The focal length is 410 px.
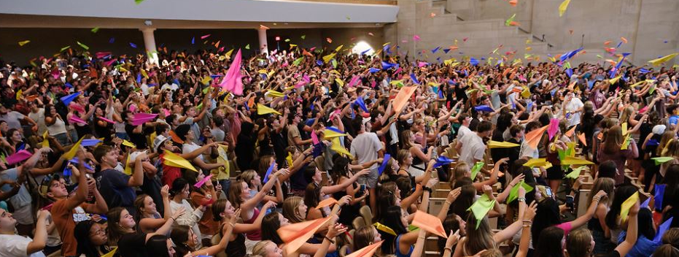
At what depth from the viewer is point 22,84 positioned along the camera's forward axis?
30.3ft

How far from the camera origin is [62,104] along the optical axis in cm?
784

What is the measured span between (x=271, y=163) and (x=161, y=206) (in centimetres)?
132

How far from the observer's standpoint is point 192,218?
3810 millimetres

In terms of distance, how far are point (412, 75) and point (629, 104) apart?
5.52 meters

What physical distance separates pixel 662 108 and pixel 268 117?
892cm

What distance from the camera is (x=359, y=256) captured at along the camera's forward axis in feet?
9.31

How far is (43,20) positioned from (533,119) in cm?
1246

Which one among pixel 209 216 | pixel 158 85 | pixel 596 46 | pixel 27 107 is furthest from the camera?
pixel 596 46

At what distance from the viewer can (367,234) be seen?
124 inches

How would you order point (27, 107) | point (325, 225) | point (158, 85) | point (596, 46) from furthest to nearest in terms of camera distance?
point (596, 46) > point (158, 85) > point (27, 107) > point (325, 225)

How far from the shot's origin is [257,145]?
270 inches

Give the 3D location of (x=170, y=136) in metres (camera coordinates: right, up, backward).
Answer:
(-2.10, -0.10, -5.18)

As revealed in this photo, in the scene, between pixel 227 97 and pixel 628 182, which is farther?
pixel 227 97

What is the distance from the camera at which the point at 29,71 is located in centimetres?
1284

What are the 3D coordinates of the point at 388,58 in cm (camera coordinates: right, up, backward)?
(244, 352, -2075)

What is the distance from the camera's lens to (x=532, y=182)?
4.23 metres

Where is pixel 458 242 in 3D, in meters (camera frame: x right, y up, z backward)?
(0.96, -0.91, -3.33)

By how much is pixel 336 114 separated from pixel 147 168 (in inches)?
112

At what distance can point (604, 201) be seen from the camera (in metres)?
3.93

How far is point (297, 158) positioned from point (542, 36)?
58.7 ft

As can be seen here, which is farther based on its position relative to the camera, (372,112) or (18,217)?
(372,112)

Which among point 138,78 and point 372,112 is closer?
point 372,112
